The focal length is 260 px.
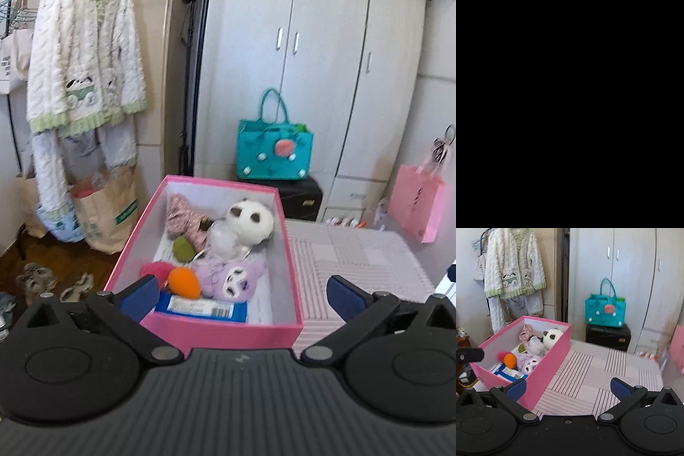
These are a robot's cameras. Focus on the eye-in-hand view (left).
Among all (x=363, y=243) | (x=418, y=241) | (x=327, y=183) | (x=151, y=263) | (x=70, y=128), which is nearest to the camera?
(x=151, y=263)

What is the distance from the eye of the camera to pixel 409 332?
0.059m

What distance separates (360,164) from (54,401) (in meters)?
1.404

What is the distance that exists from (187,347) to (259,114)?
1018 mm

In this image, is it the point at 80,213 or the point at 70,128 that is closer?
the point at 70,128

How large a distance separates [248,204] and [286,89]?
2.627ft

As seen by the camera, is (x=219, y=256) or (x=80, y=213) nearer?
(x=219, y=256)

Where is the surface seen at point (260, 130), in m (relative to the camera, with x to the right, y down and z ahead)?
(0.128, -0.387, 0.980)

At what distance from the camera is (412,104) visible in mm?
999

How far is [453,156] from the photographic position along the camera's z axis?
0.737m

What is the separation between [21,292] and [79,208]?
0.514m

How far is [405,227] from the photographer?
3.230ft

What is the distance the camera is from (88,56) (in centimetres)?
64.6

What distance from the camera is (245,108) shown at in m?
1.033

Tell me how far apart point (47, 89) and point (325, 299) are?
882 millimetres

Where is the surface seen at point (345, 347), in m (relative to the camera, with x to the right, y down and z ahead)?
(0.031, 0.033, 0.061)

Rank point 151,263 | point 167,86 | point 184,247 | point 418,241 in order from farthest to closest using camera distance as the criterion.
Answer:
point 167,86 > point 418,241 > point 184,247 > point 151,263

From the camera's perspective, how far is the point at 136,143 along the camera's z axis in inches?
47.94

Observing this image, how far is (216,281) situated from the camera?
36.7 cm

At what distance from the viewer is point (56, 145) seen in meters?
0.721

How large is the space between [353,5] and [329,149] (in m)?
0.725

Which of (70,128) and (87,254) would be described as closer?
(70,128)

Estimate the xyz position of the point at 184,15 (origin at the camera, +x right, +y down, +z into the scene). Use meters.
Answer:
(-0.237, -1.069, 0.993)
